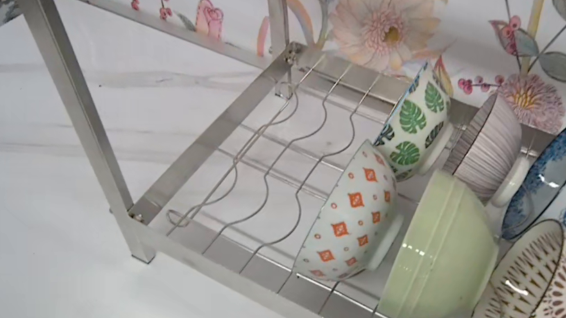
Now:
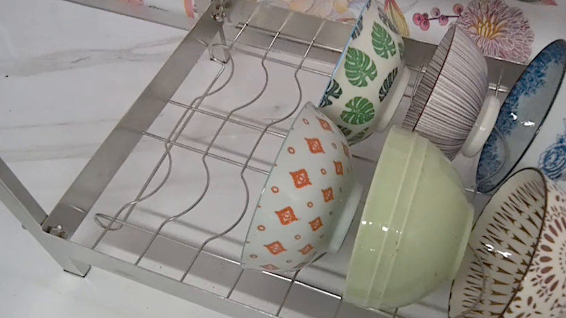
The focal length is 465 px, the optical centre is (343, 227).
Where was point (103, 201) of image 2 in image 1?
[175, 201]
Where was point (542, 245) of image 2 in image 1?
[555, 282]
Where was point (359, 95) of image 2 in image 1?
[408, 140]
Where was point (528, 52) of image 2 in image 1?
[558, 124]
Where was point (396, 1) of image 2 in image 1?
[445, 66]
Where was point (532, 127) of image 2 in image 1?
[555, 187]
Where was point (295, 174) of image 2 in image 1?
[351, 196]
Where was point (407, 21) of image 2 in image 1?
[452, 84]
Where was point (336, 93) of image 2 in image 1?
[389, 136]
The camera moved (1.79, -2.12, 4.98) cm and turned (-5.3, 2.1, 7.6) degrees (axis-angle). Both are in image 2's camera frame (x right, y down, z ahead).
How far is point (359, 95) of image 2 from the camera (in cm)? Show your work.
Match in image 1: (408, 140)
Lens distortion: small, but non-square pixels can throw off triangulation
Estimated depth ≈ 34.5 cm
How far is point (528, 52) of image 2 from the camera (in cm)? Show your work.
Match in image 1: (558, 124)
Lens distortion: small, but non-square pixels can throw off triangulation
Estimated depth ≈ 49.4 cm
